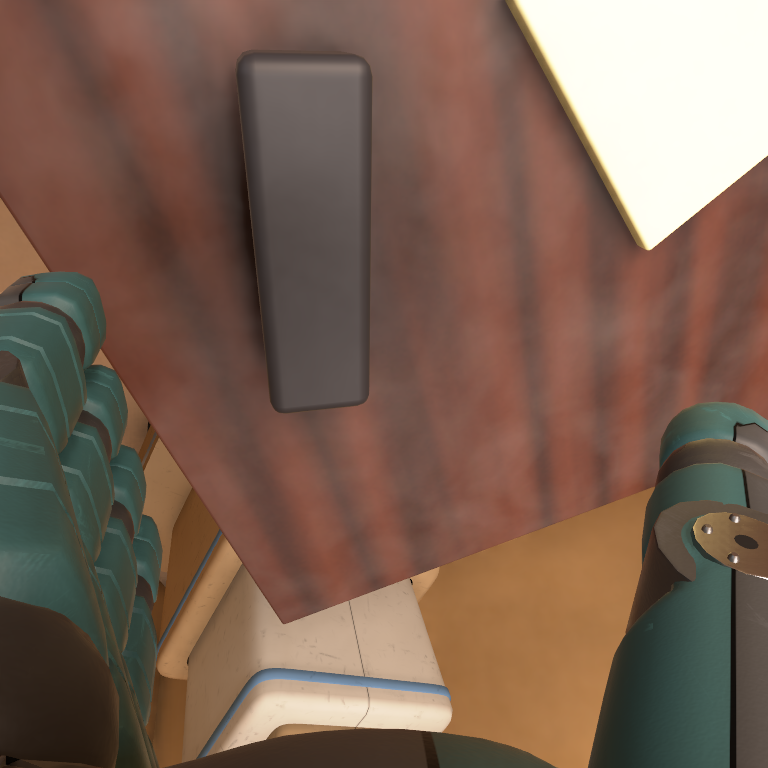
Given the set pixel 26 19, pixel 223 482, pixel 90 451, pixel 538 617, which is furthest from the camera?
pixel 538 617

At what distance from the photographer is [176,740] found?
3.560 ft

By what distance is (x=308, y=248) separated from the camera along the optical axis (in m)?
0.193

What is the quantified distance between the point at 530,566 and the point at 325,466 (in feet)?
3.338

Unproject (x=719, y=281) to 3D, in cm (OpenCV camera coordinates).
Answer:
(17.6, -5.4, 29.0)

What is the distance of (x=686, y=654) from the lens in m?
0.087

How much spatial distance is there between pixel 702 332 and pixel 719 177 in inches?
3.59

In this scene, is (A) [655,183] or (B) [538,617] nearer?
(A) [655,183]

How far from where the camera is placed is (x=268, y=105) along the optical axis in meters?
0.167

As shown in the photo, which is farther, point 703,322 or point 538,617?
point 538,617

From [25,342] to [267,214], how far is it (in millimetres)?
97

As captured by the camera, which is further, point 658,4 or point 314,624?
point 314,624

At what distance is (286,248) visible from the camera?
0.191 m

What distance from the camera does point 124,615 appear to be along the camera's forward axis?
135 mm

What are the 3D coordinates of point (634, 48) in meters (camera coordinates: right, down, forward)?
(0.095, -0.127, 0.209)

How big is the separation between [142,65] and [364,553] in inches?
10.60

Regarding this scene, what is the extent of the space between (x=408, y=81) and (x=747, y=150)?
0.507 feet

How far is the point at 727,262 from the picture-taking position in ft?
0.934

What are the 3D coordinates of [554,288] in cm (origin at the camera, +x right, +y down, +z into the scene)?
(8.3, -4.6, 27.0)

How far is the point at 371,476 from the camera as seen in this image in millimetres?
307

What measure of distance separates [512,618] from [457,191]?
1.056 metres

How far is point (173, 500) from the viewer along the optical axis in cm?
98.8

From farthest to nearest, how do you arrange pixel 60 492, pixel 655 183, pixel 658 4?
pixel 655 183 > pixel 658 4 > pixel 60 492
